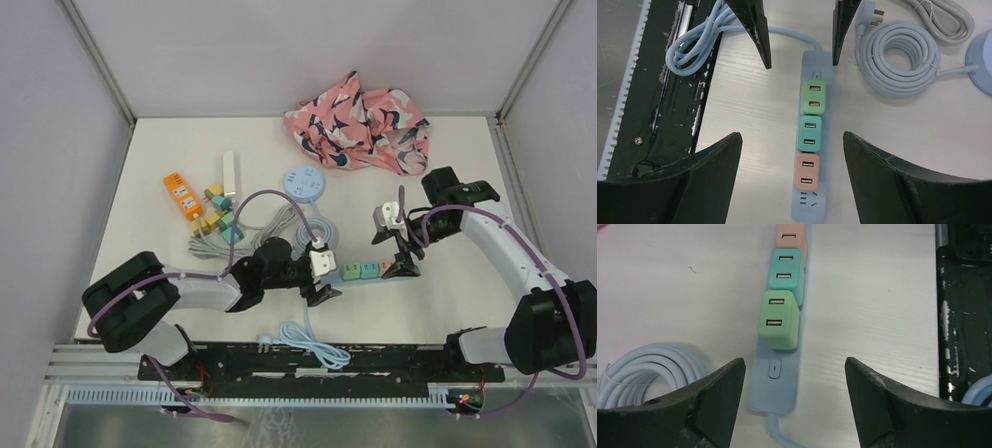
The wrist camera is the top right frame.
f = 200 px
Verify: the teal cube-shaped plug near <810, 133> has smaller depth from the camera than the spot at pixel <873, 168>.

no

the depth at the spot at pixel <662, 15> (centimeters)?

31.6 centimeters

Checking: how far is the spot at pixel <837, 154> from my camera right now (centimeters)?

29.3 centimeters

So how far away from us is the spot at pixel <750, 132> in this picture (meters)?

0.298 meters

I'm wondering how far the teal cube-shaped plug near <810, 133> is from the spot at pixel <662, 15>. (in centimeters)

30.0 centimeters

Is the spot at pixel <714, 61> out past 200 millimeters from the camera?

yes

